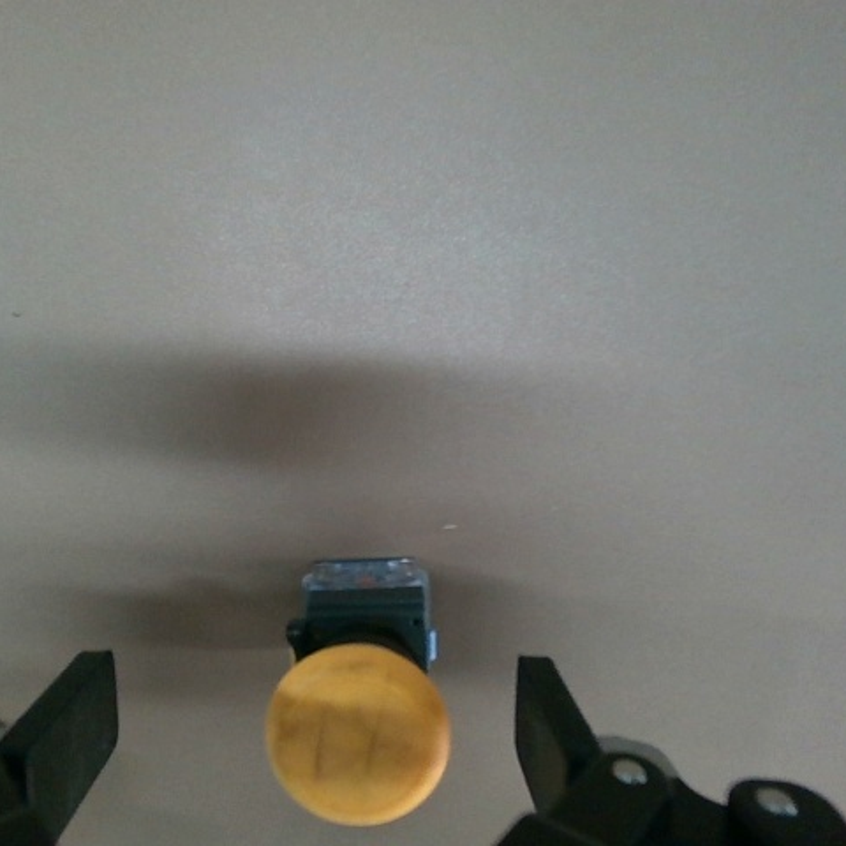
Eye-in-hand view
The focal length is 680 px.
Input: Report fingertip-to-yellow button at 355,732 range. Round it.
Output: 0.03m
